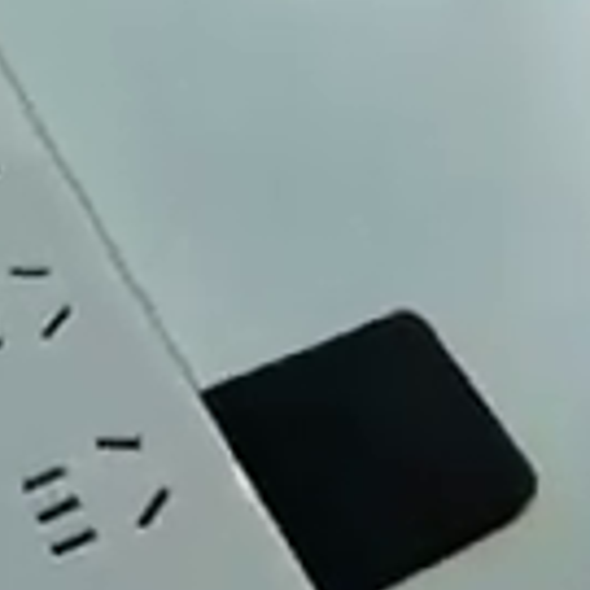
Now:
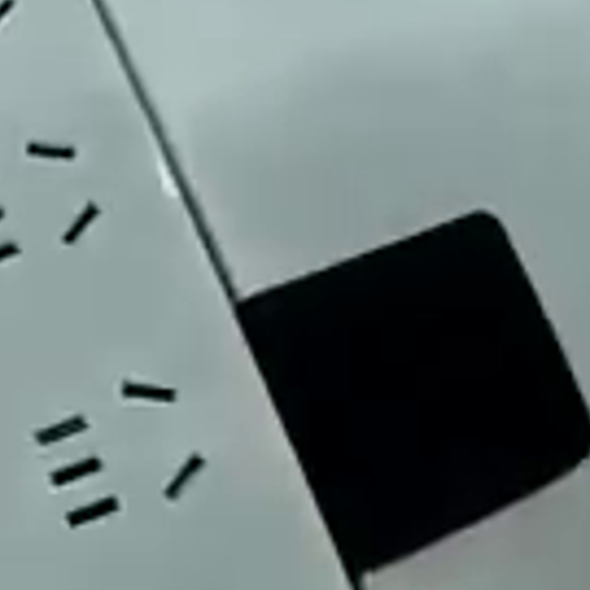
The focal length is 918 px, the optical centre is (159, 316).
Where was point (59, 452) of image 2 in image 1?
[42, 496]
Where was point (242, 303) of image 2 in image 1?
[204, 390]
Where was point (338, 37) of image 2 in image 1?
[268, 195]
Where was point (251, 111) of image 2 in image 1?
[198, 254]
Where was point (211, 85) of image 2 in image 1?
[164, 236]
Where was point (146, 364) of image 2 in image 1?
[115, 423]
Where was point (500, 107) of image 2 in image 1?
[413, 235]
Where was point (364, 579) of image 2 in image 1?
out of view
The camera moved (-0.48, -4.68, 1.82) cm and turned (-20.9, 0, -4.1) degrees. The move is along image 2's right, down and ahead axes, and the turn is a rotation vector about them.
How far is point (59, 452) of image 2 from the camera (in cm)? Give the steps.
Same point in image 1: (42, 496)
Lens distortion: small
With the camera's turn undone = (42, 496) rotated by (20.9, 0, 4.1) degrees = (42, 149)
Shift in y = 149 - 452 = -303 px
Pixels from centre = 149 - 316 = -167 px
Depth = (focal length * move down - pixels from centre * move ahead) / shift = (918 * (-4.68) - (-167) * 1.82) / (-303) = (-4296.24 - (-303.94)) / (-303) = -3992.3 / (-303) = 13.2 cm
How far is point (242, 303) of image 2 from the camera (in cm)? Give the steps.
Same point in image 1: (204, 390)
Lens distortion: small
With the camera's turn undone = (204, 390) rotated by (20.9, 0, 4.1) degrees = (213, 51)
Shift in y = 51 - 303 = -252 px
Pixels from centre = 51 - 316 = -265 px
Depth = (focal length * move down - pixels from centre * move ahead) / shift = (918 * (-4.68) - (-265) * 1.82) / (-252) = (-4296.24 - (-482.3)) / (-252) = -3813.94 / (-252) = 15.1 cm
